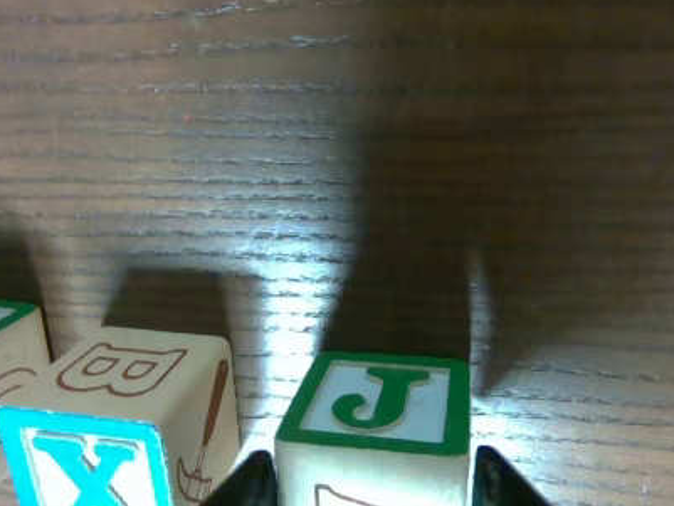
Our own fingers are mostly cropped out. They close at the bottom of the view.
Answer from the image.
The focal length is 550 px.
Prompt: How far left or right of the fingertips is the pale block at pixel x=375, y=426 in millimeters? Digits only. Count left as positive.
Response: -2

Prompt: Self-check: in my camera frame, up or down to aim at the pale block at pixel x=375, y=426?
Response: up

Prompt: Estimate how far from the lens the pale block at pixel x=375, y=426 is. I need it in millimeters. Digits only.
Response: 87

